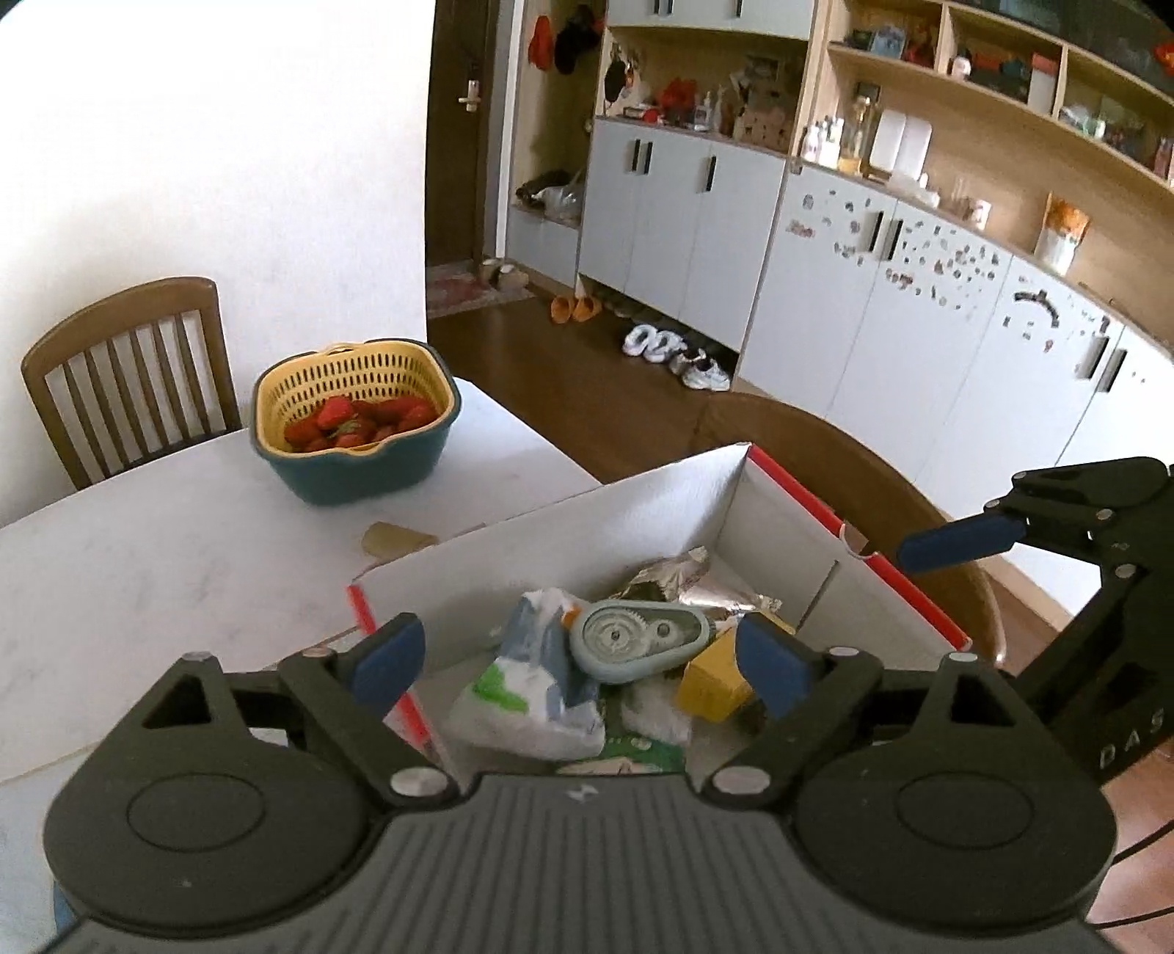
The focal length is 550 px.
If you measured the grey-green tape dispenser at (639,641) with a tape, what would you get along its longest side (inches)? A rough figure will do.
approximately 3 inches
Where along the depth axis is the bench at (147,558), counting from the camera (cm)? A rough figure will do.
approximately 35 centimeters
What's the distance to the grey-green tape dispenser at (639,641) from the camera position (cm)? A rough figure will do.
approximately 30 centimeters
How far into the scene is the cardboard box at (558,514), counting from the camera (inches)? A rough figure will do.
approximately 12 inches
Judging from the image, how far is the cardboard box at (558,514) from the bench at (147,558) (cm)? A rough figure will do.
approximately 36 centimeters
